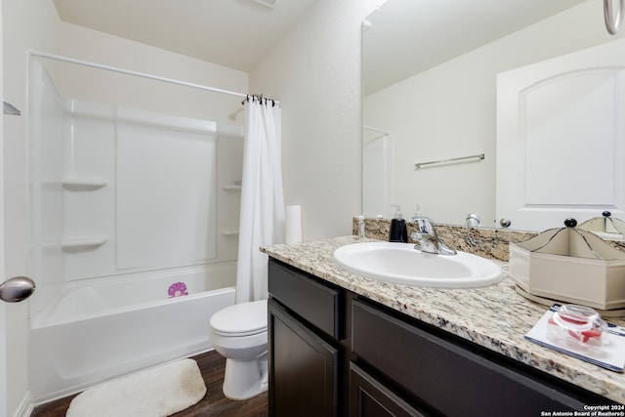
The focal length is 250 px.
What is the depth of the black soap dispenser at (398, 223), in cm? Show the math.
Endpoints: (398, 205), (398, 242)
Physical span ≈ 16.4 cm
Span in pixels = 242 - 205 = 37 px
Depth = focal length * physical span / span in pixels = 250 * 16.4 / 37 = 110.8 cm
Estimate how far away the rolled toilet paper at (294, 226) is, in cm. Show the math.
Endpoints: (293, 205), (294, 244)
Physical span ≈ 28.4 cm
Span in pixels = sqrt((294 - 293)^2 + (244 - 205)^2) = 39 px
Depth = focal length * physical span / span in pixels = 250 * 28.4 / 39 = 182.1 cm
